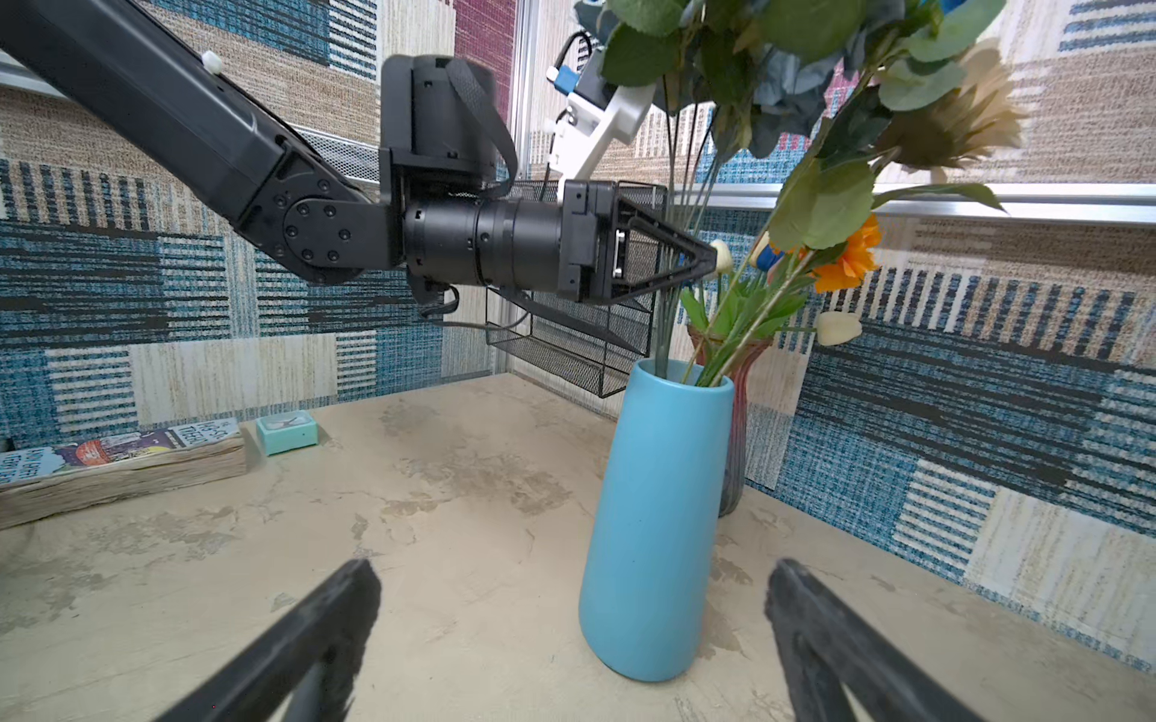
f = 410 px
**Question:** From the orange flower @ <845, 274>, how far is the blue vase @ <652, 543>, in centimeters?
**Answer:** 22.5 centimeters

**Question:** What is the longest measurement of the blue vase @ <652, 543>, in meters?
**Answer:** 0.213 meters

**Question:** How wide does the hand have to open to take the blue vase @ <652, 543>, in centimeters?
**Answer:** 8.3 centimeters

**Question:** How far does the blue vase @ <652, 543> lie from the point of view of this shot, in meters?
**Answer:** 0.278 meters

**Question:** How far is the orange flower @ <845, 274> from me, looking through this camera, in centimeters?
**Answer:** 29.1 centimeters

